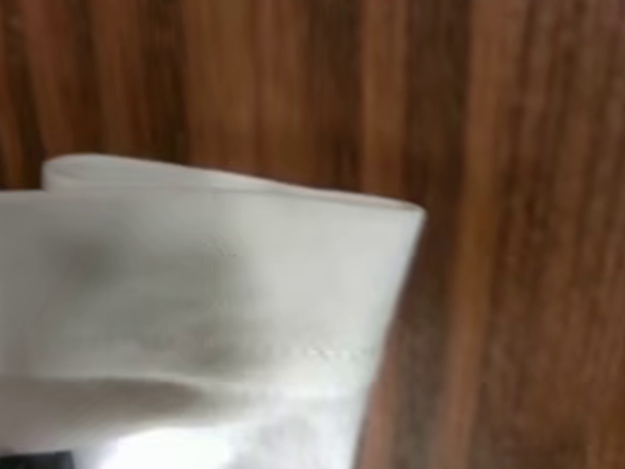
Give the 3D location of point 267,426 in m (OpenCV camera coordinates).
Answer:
(-0.006, 0.028, 0.093)

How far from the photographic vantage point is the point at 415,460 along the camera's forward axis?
0.345 feet

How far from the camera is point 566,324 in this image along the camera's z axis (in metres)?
0.10

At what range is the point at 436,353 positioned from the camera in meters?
0.10

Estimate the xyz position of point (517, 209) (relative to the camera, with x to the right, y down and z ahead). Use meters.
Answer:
(0.029, -0.003, 0.088)

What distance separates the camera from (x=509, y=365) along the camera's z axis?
98mm

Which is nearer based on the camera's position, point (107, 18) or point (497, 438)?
point (107, 18)

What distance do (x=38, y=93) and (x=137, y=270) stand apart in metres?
0.03

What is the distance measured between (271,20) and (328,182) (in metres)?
0.02

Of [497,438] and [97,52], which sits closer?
[97,52]

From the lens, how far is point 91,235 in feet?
0.28

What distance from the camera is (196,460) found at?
0.10 metres

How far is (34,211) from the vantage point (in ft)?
0.28

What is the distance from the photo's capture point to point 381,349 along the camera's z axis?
0.09 meters

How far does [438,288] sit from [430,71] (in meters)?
0.03

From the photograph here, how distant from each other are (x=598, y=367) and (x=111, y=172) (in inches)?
3.08

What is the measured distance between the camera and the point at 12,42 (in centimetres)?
8.1

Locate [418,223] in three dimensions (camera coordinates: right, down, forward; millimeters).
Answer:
(15, -2, 89)

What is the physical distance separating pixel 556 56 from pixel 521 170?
0.62 inches
